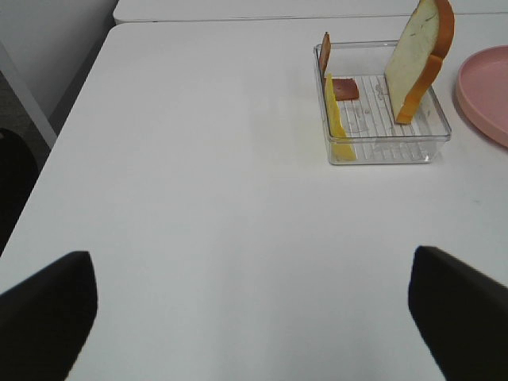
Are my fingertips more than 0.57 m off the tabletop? No.
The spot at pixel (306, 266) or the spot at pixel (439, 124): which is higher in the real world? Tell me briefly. It's the spot at pixel (439, 124).
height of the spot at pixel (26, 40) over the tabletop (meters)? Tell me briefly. Its height is 0.053 m.
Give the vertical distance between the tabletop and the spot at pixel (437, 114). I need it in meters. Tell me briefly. It's 0.042 m up.
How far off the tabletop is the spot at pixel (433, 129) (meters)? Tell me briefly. Its height is 0.025 m.
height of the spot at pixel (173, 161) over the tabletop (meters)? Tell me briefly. It's 0.000 m up.
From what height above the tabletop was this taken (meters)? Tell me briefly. It's 0.350 m up.
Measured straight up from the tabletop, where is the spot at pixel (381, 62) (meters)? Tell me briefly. Its height is 0.019 m.
